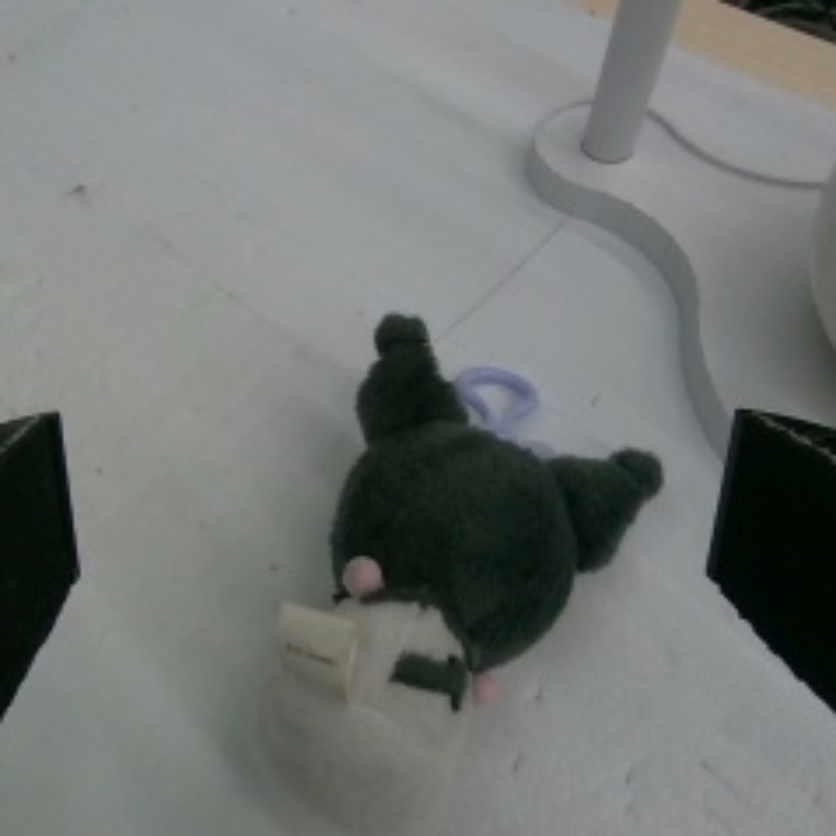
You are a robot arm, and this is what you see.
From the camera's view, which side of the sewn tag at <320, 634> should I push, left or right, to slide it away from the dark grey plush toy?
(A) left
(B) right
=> B
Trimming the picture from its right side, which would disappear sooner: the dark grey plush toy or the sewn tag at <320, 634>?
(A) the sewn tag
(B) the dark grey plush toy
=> B
